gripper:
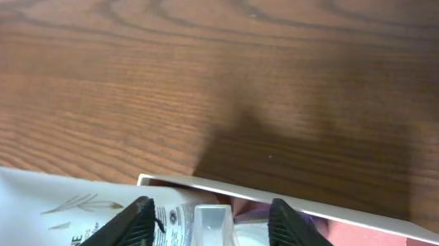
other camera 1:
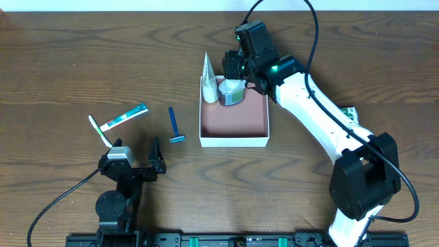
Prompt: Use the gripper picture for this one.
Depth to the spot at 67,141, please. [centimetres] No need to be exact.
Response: 34

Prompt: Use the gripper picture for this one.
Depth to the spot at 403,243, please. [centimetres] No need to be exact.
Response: 21

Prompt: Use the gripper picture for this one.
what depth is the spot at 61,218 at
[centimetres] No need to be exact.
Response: 10

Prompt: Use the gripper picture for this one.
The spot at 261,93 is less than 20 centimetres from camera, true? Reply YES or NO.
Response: NO

